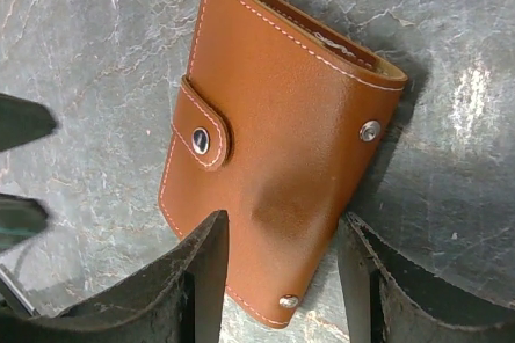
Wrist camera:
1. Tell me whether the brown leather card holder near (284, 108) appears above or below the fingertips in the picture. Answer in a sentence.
In the picture, the brown leather card holder near (284, 108) is above the fingertips.
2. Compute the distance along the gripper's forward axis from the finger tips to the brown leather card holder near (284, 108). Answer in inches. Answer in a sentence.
Along the tool axis, the brown leather card holder near (284, 108) sits beyond the tool tip by 0.8 in.
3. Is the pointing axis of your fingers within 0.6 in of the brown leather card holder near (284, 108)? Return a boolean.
False
